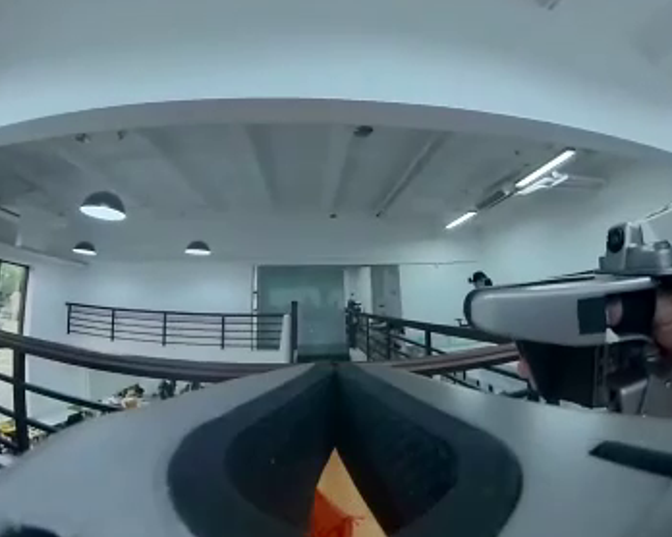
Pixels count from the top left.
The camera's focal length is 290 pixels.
Along the viewing direction, how far away is the surface at (230, 68)? (in cm) Digits only.
Answer: 115
From where this photo was taken, how far away is the surface at (228, 20)? (in cm) Digits only.
Answer: 118
i need the depth for the surface at (495, 356)
(in cm) Digits only.
Answer: 119
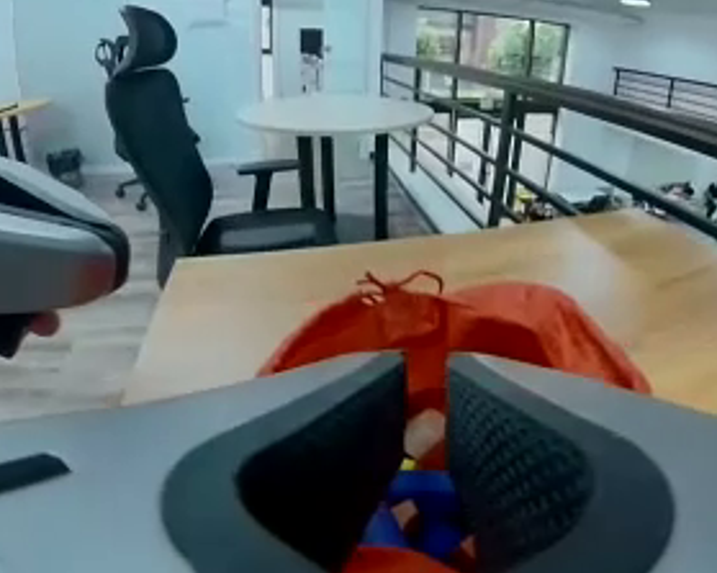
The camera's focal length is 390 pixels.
Along the viewing direction, how far away is the surface at (134, 343)? (in cm) Digits only.
Answer: 162
From where this photo was taken, how far away is the surface at (474, 296)? (in cm) Digits only.
Answer: 21
i need the depth for the surface at (348, 204)
(in cm) Digits only.
Answer: 291
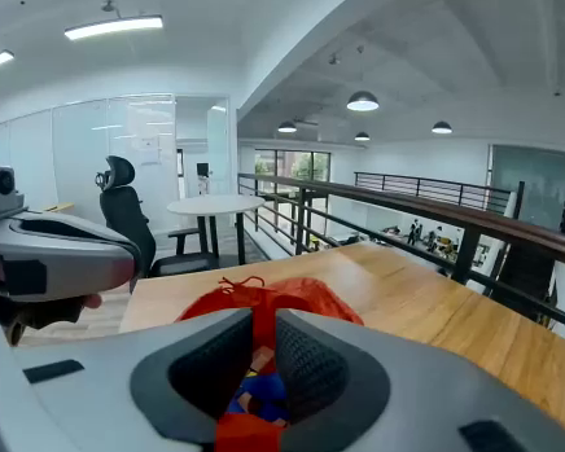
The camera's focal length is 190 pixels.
Along the viewing direction, how far away is the surface at (276, 110)? (in cm) Digits only.
Answer: 541
From where this photo was taken, how far away is the surface at (373, 267)? (in cm) Digits only.
Answer: 69
i need the depth for the surface at (293, 123)
(in cm) Digits only.
Answer: 499
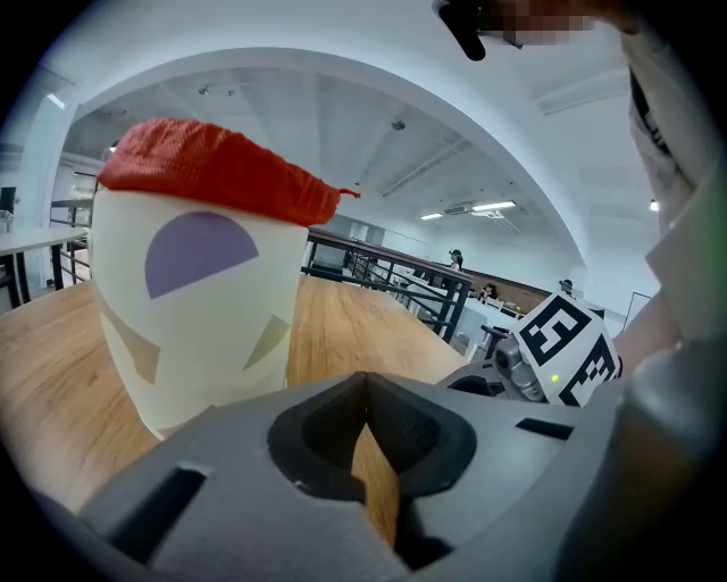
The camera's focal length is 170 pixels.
Along the viewing direction, how far away is the surface at (266, 383)? (in cm) Digits only.
Answer: 11
From where this photo was taken, how far away is the surface at (393, 222)? (in cm) Digits only.
Answer: 610
i need the depth for the surface at (243, 340)
(in cm) Digits only.
Answer: 9
